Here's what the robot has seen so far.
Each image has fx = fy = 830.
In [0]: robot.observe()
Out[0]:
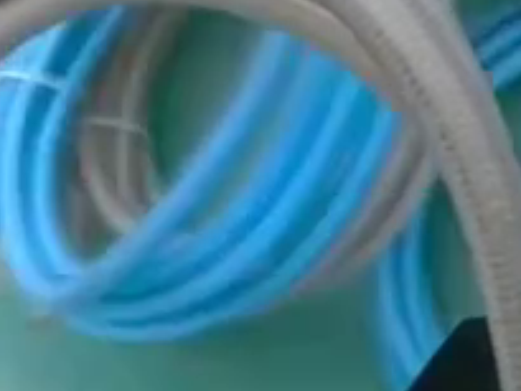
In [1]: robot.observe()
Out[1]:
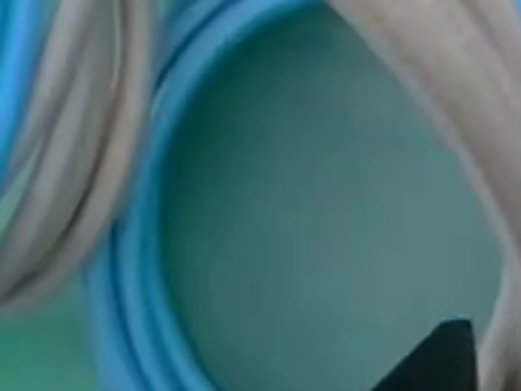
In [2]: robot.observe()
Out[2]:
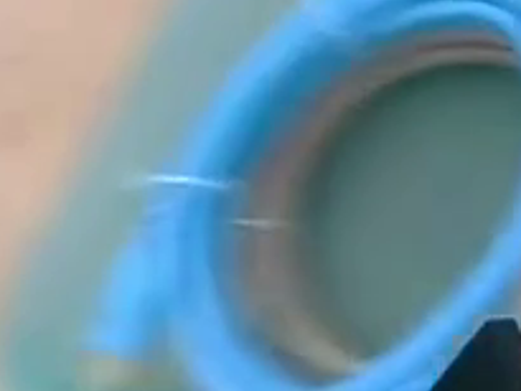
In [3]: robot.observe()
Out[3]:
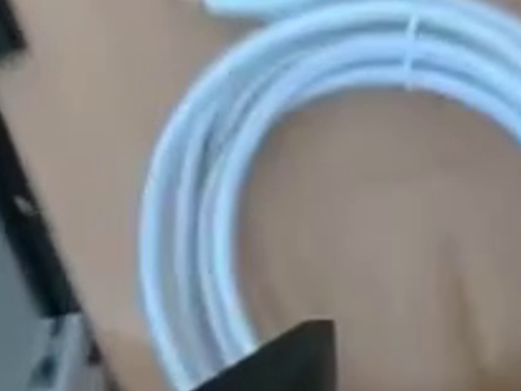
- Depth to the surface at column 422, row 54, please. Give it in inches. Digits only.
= 7.3
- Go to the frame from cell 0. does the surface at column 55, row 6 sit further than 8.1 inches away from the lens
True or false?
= False.
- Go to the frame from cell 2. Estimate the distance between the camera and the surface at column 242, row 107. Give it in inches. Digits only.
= 9.2
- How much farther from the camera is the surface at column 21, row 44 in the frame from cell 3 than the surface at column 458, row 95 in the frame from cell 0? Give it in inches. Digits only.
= 7.1
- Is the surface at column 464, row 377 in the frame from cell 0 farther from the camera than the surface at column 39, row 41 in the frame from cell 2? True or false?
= False.
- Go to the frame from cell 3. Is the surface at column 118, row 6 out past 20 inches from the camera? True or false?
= False.
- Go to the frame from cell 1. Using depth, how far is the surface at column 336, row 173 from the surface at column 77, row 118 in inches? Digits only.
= 1.8
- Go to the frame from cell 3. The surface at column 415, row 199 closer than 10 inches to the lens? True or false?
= True.
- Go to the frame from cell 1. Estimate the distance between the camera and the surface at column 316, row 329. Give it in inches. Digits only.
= 6.1
